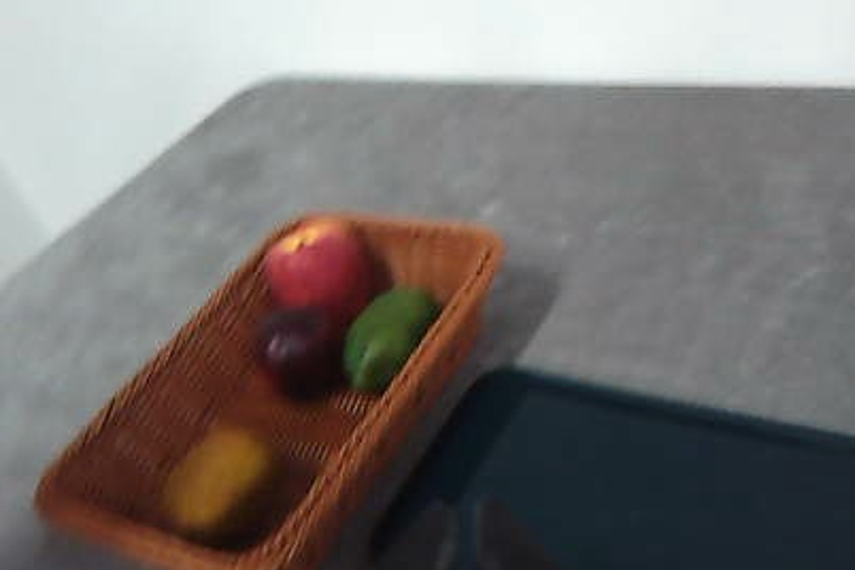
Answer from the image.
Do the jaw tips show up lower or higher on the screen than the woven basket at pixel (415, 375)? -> The jaw tips are lower in the image.
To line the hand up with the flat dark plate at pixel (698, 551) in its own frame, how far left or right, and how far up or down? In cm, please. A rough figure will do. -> Shift 12cm to the right and 22cm down.
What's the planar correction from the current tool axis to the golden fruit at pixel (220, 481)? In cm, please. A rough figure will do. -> The gripper should go 13cm to the left and 21cm down.
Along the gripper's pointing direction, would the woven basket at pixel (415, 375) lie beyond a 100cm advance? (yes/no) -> no
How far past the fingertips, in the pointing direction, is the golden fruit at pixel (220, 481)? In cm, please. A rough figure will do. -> 35cm more.
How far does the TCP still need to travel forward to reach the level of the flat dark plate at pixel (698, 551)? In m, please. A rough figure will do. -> The flat dark plate at pixel (698, 551): 0.30m.
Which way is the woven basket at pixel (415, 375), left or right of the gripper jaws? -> Left, judging by the image.
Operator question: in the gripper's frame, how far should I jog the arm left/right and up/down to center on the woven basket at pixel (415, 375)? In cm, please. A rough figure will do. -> Go 3cm to the left and 17cm down.
